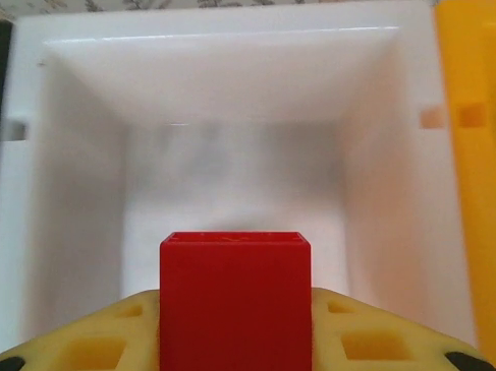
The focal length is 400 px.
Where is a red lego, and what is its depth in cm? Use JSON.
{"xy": [235, 289], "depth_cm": 8.0}
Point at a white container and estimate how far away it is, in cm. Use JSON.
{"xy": [253, 118], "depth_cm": 17.0}
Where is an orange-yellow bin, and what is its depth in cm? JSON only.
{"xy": [495, 38], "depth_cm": 11.0}
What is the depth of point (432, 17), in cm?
10.8
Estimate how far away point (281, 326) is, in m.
0.078
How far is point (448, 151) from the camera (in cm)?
10.0
